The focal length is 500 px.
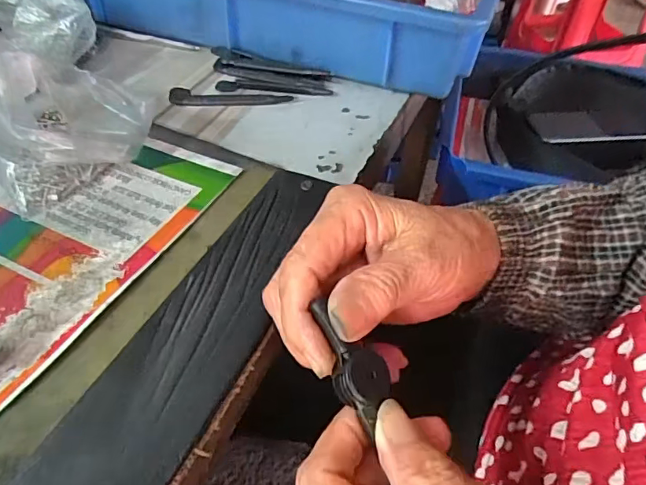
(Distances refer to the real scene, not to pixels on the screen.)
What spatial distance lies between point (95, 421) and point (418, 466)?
12.5 cm

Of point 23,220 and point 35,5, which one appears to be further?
point 35,5

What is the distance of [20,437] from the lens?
200 millimetres

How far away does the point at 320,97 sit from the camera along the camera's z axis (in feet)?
1.36

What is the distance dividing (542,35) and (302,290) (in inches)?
83.24

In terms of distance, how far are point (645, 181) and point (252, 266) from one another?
266mm

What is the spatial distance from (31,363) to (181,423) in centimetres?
7.8

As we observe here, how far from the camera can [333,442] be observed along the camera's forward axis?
0.586 feet

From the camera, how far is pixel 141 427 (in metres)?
0.20

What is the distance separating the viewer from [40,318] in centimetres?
24.0

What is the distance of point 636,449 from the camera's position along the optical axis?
0.648 feet

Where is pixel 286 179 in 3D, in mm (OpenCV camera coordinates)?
(-23, -41, 315)

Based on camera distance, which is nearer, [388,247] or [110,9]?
[388,247]

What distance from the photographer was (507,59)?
0.63 meters

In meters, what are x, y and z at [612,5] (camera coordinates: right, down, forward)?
(1.370, -1.127, 2.296)

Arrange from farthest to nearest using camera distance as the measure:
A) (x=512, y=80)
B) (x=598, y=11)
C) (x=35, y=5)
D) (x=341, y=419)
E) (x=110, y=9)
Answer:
(x=598, y=11) → (x=512, y=80) → (x=110, y=9) → (x=35, y=5) → (x=341, y=419)

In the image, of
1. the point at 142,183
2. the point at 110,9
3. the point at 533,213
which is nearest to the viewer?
the point at 533,213

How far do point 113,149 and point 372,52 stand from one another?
0.22 m

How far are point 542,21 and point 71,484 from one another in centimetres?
217.4

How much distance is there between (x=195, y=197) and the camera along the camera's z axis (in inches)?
12.14

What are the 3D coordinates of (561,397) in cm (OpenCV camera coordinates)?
(12.3, 7.9, 26.4)

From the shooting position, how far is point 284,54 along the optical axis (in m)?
0.45
